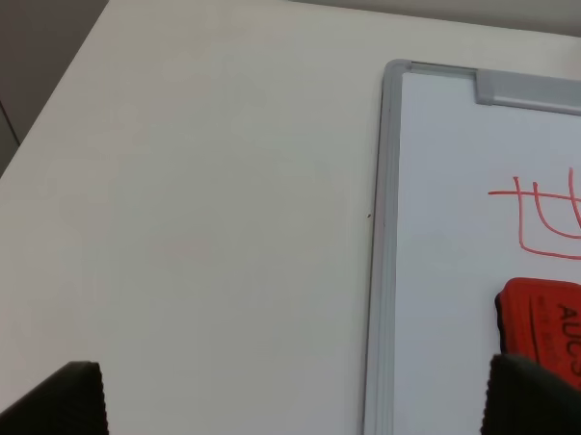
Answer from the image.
Q: Would the gripper have to move left or right to meet the eraser near (542, 322)?
A: right
Q: How far away does the eraser near (542, 322) sit from the point where this was shot? Use inches.
A: 14.8 inches
